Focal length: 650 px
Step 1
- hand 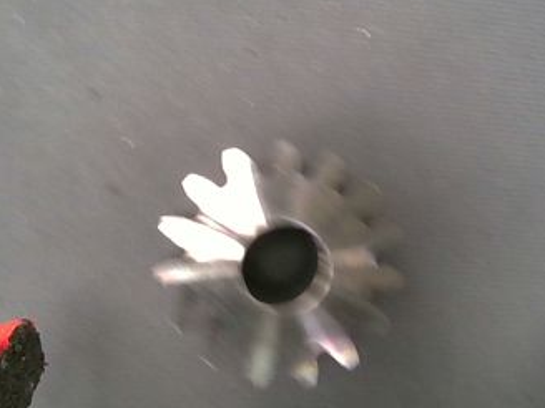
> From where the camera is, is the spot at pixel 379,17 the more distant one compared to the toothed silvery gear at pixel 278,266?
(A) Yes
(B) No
(A)
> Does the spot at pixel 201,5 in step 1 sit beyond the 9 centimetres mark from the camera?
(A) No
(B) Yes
(B)
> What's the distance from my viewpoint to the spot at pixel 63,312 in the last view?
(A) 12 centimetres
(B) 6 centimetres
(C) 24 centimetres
(A)
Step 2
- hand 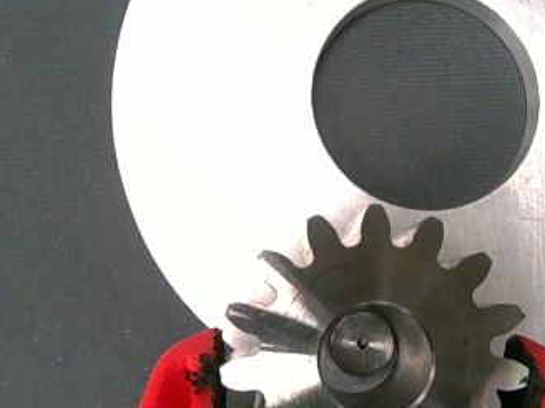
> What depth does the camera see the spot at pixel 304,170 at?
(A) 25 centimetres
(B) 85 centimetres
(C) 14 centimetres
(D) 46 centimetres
(C)
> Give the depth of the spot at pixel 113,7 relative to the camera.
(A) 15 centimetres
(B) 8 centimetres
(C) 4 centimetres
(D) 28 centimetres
(A)
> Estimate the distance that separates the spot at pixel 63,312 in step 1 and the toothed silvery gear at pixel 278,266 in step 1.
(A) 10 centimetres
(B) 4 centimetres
(B)
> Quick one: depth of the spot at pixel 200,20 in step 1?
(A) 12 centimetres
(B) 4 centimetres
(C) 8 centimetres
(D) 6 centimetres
(A)
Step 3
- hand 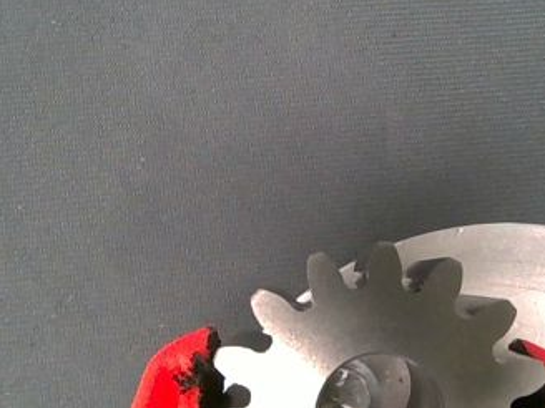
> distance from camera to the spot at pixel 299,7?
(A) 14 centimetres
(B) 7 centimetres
(A)
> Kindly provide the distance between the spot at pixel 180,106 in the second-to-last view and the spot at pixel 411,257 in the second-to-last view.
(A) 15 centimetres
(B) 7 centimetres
(B)
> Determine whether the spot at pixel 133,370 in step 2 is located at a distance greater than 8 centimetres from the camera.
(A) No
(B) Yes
(B)
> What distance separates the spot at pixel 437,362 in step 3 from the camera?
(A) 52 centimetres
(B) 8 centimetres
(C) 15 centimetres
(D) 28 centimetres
(B)
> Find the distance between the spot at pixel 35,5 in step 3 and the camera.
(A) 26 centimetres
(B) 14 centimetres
(B)
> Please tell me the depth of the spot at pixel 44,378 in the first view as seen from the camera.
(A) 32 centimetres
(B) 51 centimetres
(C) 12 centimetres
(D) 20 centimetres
(C)
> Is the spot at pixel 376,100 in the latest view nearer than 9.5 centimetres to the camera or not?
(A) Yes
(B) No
(B)
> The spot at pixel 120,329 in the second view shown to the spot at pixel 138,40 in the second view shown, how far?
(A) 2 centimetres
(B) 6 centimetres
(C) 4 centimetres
(B)
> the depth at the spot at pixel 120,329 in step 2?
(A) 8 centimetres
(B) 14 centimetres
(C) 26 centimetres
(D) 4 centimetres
(B)
